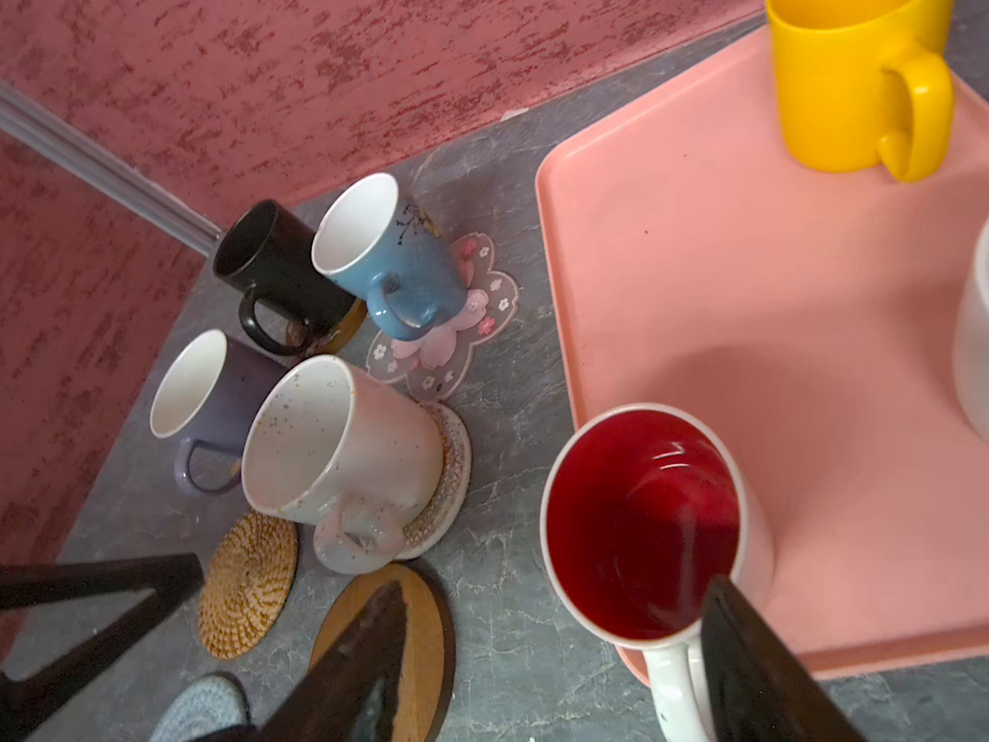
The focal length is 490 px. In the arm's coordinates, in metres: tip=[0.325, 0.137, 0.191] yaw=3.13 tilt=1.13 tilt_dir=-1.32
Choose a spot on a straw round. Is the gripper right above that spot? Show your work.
Straw round: pixel (248, 583)
Where the gripper would land: (678, 640)
Gap right in the image ≈ -0.358 m
Gap up in the image ≈ 0.053 m
Image right, in the arm's axes = (cos(yaw), sin(yaw)) = (cos(3.13), sin(3.13)) = (-1.000, 0.012)
Image up, in the arm's axes = (-sin(yaw), cos(yaw)) = (-0.012, -1.000)
Move = gap right × image right + gap up × image up = -0.358 × (-1.000, 0.012) + 0.053 × (-0.012, -1.000) = (0.357, -0.057) m
Target = tip + move = (0.325, 0.137) + (0.357, -0.057) = (0.682, 0.080) m
Length of the move = √(0.357² + (-0.057)²) = 0.362 m
Lined up (within 0.02 m)? 0.362 ≥ 0.02, so no
